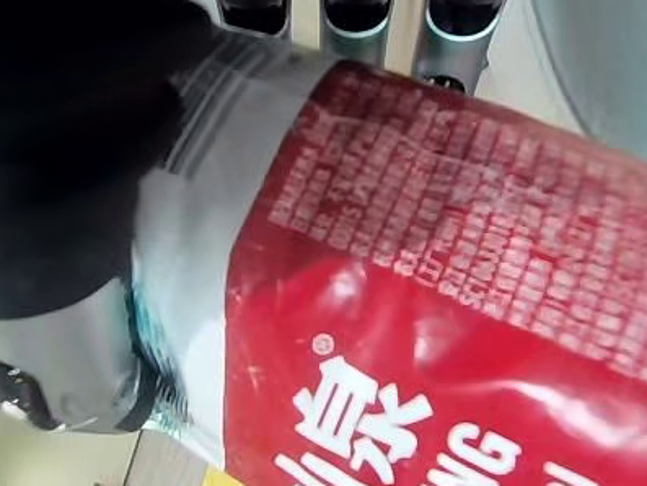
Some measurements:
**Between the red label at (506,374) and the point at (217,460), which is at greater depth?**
point at (217,460)

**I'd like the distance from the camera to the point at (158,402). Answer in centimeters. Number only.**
9.1

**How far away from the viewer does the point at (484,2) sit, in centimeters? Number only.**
10.9

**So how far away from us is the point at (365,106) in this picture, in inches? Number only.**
3.2

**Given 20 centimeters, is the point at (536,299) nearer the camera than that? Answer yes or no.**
yes

